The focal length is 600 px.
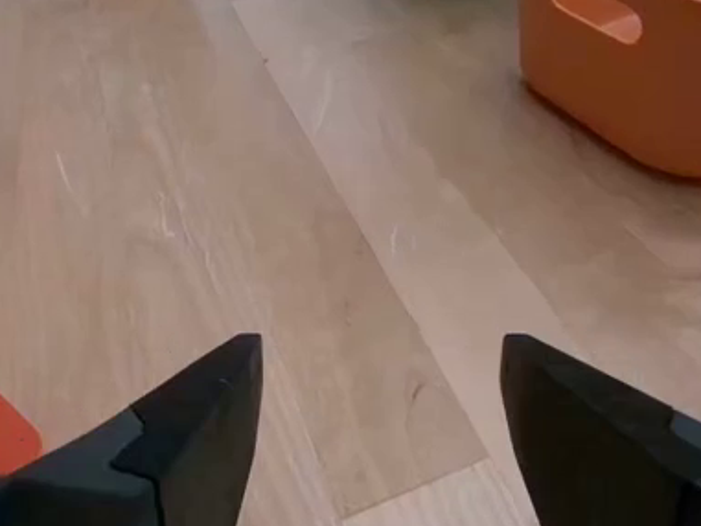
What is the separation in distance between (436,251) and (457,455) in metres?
0.082

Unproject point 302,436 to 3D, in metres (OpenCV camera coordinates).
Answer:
(-0.015, 0.054, 0.185)

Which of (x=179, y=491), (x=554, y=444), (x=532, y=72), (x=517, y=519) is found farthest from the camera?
(x=532, y=72)

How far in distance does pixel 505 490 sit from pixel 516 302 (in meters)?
0.068

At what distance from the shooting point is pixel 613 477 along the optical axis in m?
0.072

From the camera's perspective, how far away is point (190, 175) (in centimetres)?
27.7

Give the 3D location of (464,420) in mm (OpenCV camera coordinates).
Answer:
(35, 48, 185)

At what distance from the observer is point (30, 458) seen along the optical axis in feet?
0.603

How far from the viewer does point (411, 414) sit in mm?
188

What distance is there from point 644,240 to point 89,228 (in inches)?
8.93

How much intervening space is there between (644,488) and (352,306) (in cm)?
15.5

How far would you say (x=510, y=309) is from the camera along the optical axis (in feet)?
0.694

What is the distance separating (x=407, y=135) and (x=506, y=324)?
0.379ft

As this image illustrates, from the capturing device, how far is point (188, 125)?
30.4 centimetres

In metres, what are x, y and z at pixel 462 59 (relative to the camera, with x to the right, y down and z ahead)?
(0.061, -0.110, 0.325)

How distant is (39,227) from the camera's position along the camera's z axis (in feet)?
0.852

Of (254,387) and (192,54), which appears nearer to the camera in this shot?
(254,387)

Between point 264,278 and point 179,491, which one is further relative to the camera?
point 264,278

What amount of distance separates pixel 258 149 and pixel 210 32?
0.133m

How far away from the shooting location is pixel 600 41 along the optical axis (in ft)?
0.762

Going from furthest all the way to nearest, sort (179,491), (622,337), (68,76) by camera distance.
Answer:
(68,76), (622,337), (179,491)

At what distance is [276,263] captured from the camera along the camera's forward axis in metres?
0.235

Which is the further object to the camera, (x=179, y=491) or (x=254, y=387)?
(x=254, y=387)
